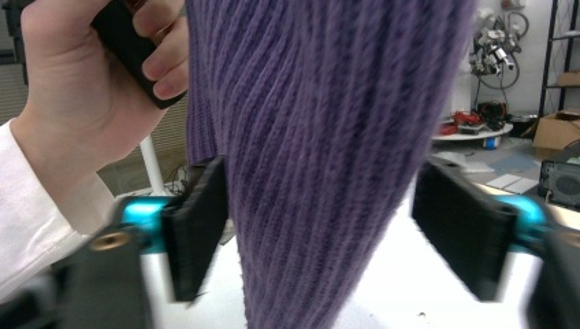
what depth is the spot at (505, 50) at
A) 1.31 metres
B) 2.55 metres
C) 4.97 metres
B
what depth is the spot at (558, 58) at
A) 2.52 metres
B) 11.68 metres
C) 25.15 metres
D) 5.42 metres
A
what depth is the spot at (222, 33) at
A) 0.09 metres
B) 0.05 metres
A
